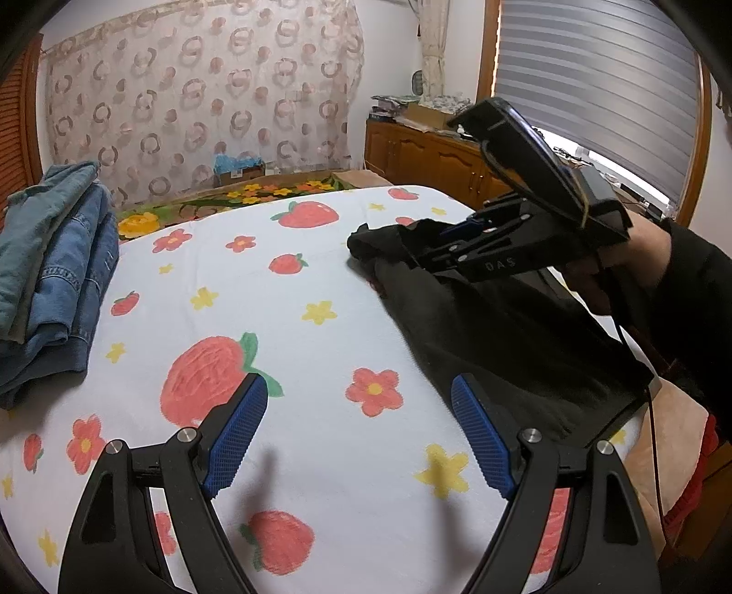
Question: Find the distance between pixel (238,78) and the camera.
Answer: The depth is 124.1 cm.

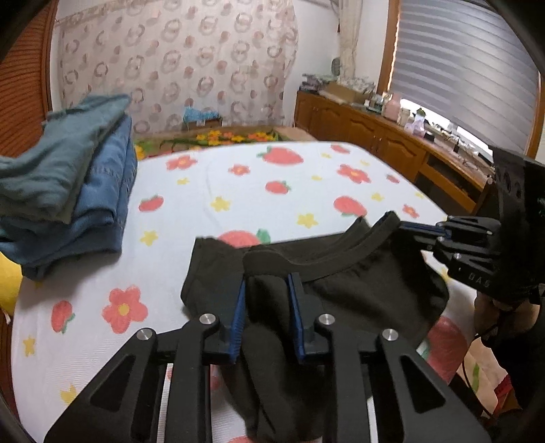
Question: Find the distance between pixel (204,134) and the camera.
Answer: The depth is 117.2 cm.

